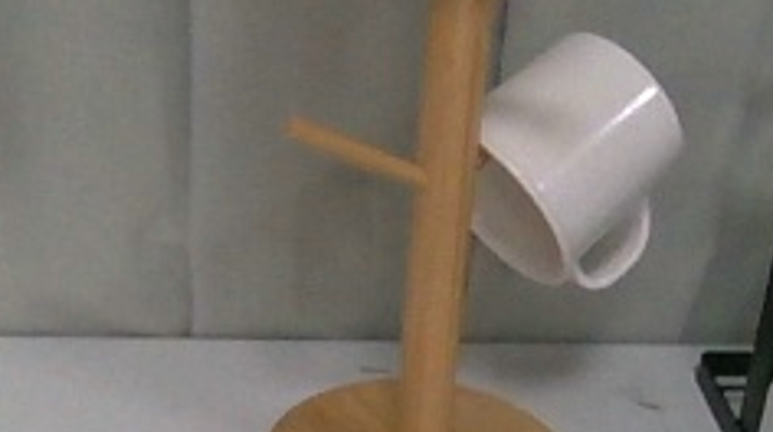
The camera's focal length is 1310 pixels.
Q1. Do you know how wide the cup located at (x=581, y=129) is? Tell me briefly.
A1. I'd put it at 66 millimetres.

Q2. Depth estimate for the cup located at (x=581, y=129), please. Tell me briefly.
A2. The camera is 452 millimetres from the cup located at (x=581, y=129).

